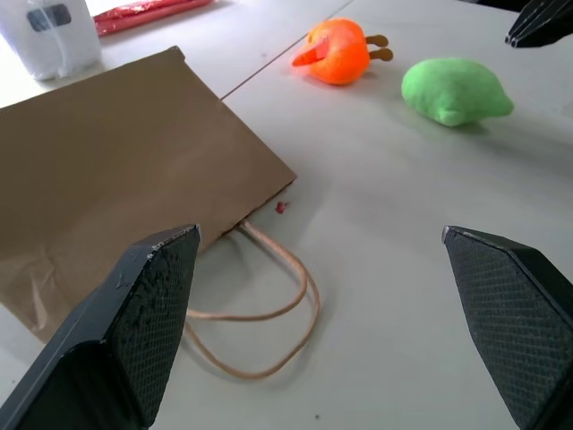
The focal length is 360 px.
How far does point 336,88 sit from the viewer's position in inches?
15.94

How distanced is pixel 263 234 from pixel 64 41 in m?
0.308

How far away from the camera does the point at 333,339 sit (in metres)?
0.211

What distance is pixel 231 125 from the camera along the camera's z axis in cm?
29.2

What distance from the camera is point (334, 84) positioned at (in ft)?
1.344

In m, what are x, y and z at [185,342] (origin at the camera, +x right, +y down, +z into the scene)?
(-0.059, 0.075, 0.207)

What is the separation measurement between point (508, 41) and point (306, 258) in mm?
183

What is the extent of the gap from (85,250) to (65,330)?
0.575ft

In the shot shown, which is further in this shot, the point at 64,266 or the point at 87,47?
the point at 87,47

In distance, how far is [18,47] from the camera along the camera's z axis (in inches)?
14.10

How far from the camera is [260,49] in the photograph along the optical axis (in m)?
0.466

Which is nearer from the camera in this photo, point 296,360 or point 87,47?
point 296,360

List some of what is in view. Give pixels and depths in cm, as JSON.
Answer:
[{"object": "green plush toy", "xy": [455, 90], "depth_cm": 33.5}]

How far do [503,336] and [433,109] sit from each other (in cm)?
32.0

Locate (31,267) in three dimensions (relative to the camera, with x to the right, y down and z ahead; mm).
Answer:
(-145, 29, 198)

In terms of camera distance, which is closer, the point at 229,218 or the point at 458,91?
the point at 229,218

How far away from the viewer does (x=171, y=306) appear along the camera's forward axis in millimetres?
78

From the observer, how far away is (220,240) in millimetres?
260
